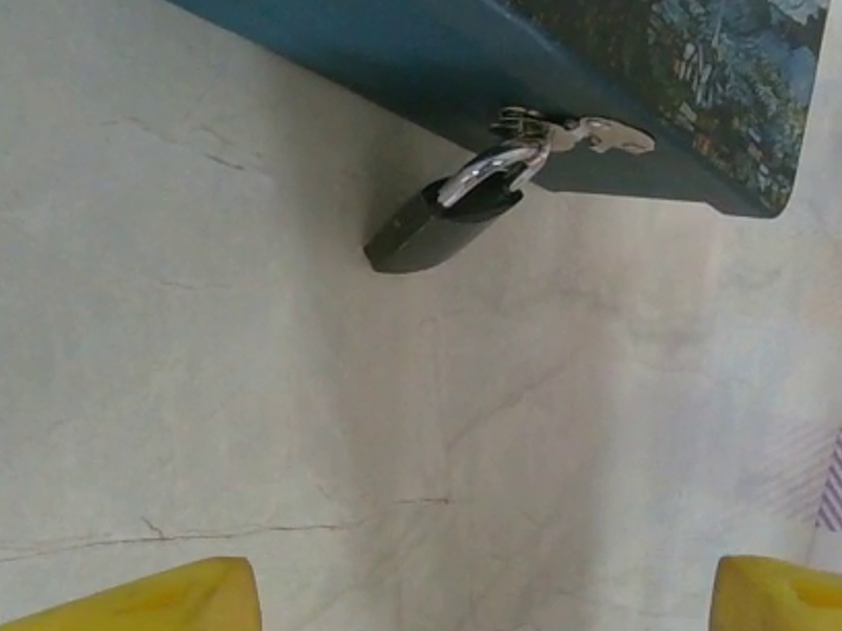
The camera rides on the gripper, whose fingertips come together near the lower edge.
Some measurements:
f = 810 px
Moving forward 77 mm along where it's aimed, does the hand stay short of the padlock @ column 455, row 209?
Yes
